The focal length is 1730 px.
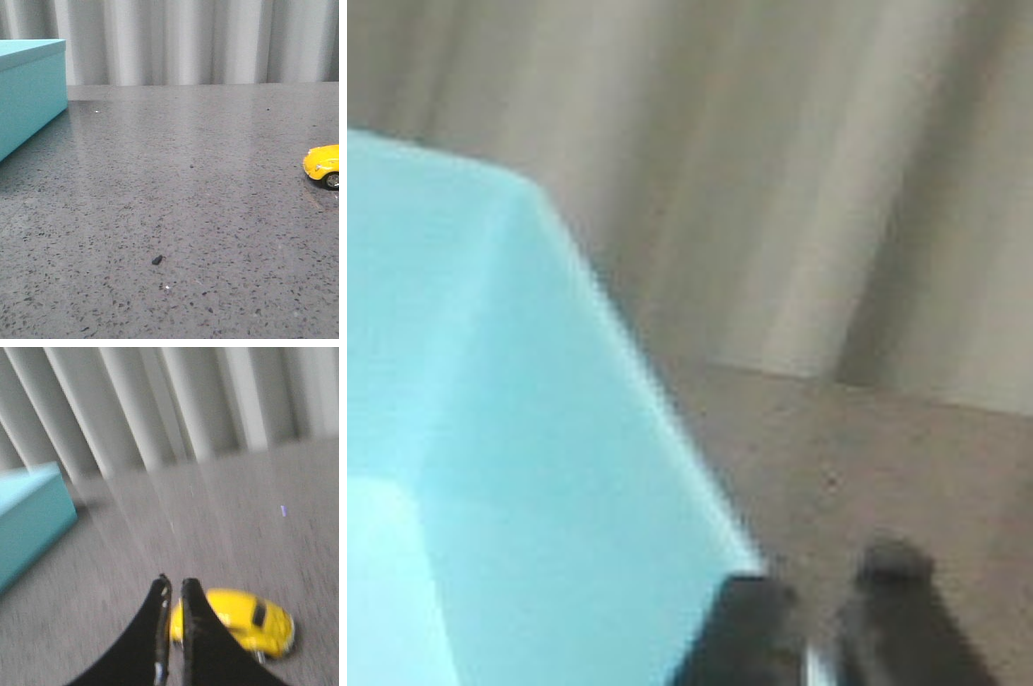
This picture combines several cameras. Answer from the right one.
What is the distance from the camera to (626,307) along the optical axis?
2.456 ft

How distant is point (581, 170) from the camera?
0.696 metres

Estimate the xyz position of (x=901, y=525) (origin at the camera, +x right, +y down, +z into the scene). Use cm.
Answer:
(7.9, 6.8, 64.4)

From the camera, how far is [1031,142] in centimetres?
78.0

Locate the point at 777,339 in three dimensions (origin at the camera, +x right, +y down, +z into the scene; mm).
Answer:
(38, -2, 756)

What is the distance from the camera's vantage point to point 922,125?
72.9 cm

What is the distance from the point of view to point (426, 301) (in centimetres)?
48.5

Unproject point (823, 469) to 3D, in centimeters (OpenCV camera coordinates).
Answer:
(5.2, 4.9, 67.3)

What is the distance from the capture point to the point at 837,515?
2.074ft

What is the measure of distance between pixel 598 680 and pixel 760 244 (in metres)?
0.427

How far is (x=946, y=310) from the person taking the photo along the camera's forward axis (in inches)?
31.81

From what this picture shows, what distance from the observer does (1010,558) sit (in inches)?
25.48

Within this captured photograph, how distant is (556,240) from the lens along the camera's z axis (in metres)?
0.453
